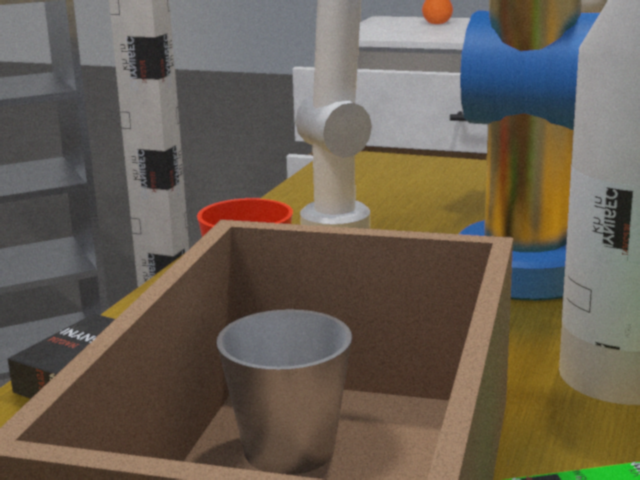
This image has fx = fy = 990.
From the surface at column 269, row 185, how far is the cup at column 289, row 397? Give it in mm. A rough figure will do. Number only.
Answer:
2891
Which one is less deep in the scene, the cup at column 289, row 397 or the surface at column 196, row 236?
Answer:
cup at column 289, row 397
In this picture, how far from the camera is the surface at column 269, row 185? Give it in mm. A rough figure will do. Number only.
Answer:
3444
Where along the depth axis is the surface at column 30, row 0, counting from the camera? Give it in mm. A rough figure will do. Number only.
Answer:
1943
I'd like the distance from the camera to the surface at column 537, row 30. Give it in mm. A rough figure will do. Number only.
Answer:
773
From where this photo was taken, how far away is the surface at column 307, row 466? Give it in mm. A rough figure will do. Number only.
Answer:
600
